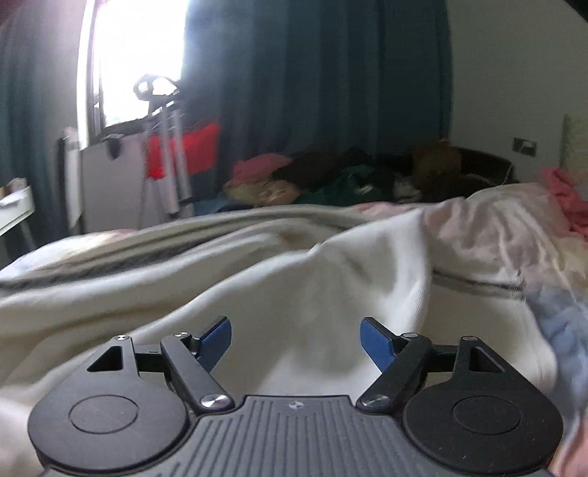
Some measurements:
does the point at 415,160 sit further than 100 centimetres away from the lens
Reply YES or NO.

YES

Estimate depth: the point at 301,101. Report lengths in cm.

~135.3 centimetres

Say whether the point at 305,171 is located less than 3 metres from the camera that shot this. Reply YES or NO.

YES

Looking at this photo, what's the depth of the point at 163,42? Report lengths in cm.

~107.5 centimetres

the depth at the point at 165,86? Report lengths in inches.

~33.4 inches

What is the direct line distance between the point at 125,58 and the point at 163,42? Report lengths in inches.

~10.3 inches

